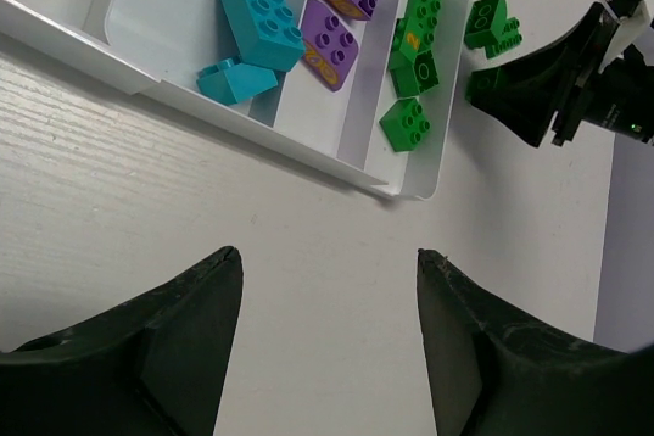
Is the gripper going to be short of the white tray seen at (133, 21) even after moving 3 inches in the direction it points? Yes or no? Yes.
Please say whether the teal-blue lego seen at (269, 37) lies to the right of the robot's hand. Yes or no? No.
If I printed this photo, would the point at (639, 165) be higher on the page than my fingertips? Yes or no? Yes.
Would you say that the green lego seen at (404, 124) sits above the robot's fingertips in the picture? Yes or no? Yes.
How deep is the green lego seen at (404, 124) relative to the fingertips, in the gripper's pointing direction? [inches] 8.2 inches.
